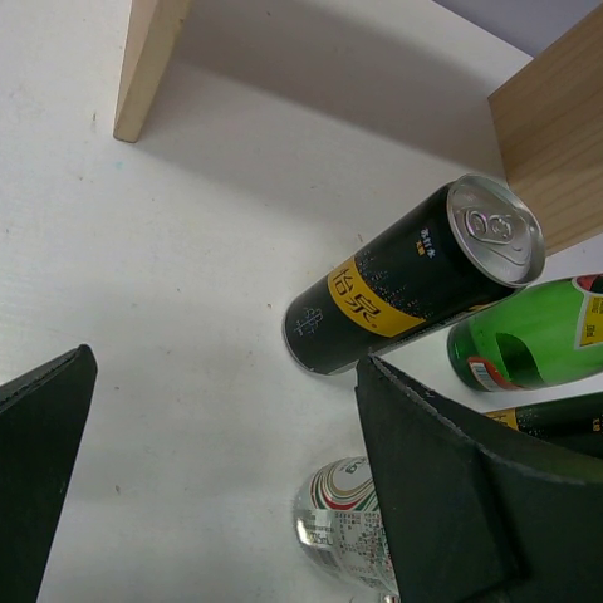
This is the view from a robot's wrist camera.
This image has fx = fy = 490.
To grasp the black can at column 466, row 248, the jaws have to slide right.
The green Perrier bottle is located 25.2 centimeters from the end effector's fingertips.
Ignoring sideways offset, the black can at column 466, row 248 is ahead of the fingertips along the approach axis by 6.1 centimeters.
